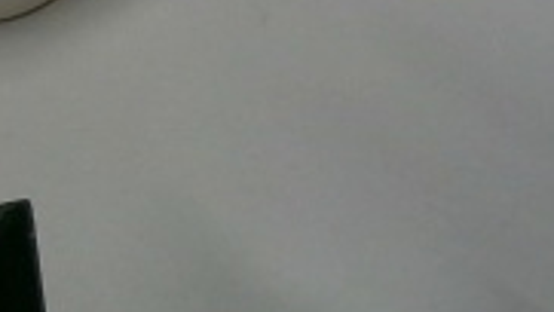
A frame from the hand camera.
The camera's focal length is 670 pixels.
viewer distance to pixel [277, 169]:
14.1 centimeters
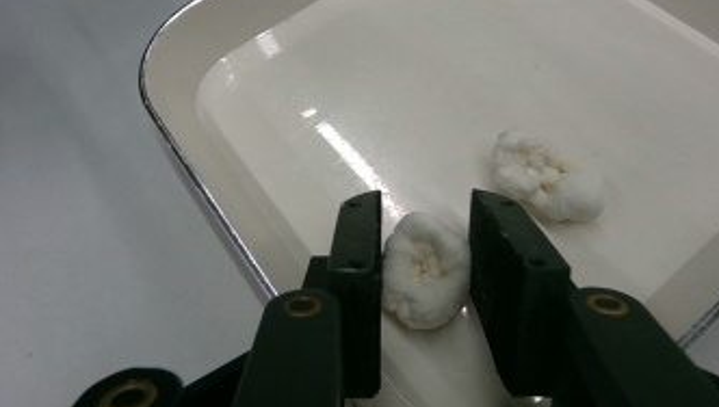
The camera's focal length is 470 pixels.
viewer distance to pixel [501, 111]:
13.0 centimeters
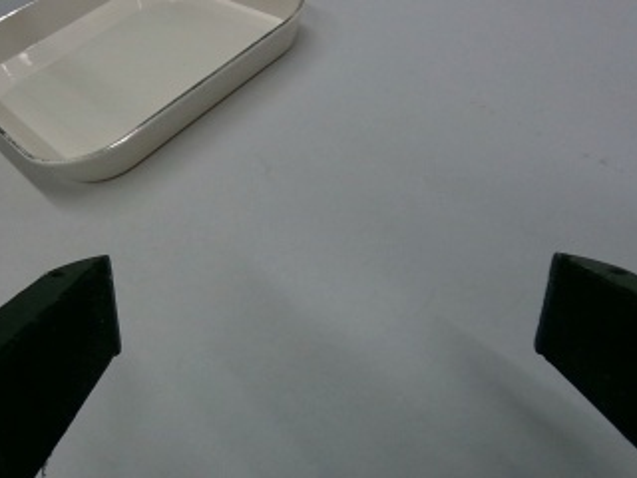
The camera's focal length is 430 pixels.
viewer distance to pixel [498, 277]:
13.3 centimeters
